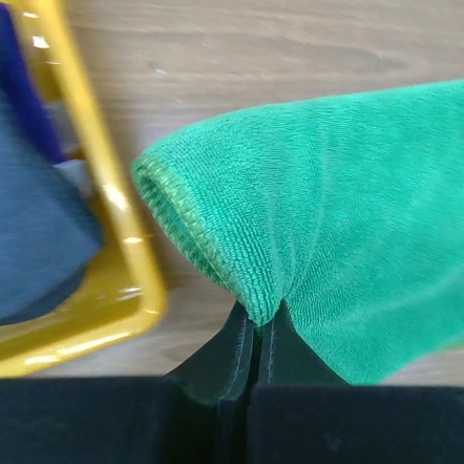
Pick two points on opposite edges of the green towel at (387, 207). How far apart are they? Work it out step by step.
Physical size ≈ 12.3 cm
Endpoints: (370, 93), (410, 360)
Size in pixels = √((410 − 370)² + (360 − 93)²) = 270 px
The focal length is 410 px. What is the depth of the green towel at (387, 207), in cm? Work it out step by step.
Distance = focal length × physical size / size in pixels = 410 × 12.3 / 270 = 18.7 cm
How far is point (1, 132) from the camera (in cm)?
15.1
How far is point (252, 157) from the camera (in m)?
0.141
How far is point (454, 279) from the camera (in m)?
0.199
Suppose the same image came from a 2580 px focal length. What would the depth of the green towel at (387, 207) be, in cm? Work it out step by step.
Distance = focal length × physical size / size in pixels = 2580 × 12.3 / 270 = 117.5 cm
